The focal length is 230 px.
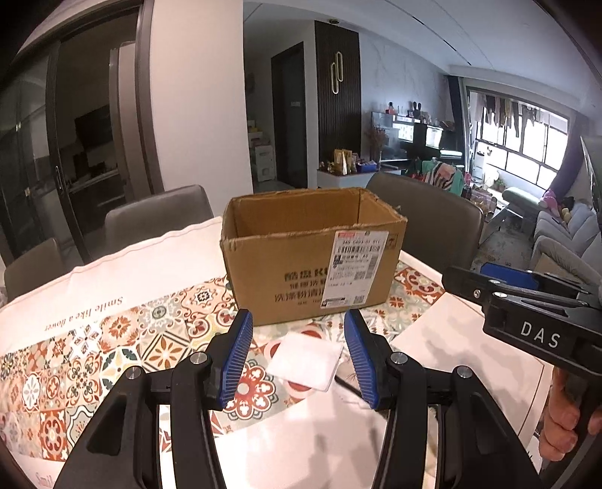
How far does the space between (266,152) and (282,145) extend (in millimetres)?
310

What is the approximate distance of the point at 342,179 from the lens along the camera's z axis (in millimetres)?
2310

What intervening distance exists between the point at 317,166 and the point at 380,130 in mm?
985

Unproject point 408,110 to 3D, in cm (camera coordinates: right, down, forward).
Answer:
(170.2, -224.8, 276.4)

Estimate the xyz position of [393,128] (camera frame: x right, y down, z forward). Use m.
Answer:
(1.345, -1.796, 2.709)

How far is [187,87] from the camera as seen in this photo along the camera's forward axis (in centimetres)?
95.4

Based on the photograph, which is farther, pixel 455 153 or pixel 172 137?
pixel 455 153

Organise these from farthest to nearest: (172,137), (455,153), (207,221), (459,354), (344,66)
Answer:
(455,153)
(344,66)
(172,137)
(207,221)
(459,354)

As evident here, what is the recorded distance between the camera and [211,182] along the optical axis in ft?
4.397

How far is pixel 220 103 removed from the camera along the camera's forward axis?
1114 mm

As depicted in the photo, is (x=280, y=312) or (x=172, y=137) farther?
(x=172, y=137)

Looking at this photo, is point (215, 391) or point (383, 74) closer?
point (215, 391)

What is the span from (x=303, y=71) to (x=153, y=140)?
7.015 ft

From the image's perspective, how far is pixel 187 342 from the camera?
0.298m

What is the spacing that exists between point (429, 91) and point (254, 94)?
303.9 centimetres

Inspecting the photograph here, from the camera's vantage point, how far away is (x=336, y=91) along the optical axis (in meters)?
2.099

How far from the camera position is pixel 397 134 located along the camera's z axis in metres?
2.799

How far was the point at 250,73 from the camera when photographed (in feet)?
9.948

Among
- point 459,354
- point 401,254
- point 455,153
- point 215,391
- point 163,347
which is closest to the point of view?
point 215,391

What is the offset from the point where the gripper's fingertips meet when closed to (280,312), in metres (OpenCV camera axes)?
(-0.024, 0.044, 0.184)

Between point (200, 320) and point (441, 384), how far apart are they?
1.139ft

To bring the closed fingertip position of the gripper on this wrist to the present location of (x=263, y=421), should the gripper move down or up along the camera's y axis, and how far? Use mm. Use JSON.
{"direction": "down", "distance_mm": 148}

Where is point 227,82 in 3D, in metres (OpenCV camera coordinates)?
(-0.430, -1.045, 1.059)

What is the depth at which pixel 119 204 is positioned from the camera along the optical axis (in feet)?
7.812

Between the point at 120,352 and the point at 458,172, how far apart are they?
1562 millimetres

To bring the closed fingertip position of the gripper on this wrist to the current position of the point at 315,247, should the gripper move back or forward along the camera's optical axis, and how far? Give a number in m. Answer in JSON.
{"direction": "forward", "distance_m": 0.133}

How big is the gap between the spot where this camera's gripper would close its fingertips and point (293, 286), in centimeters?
16.1
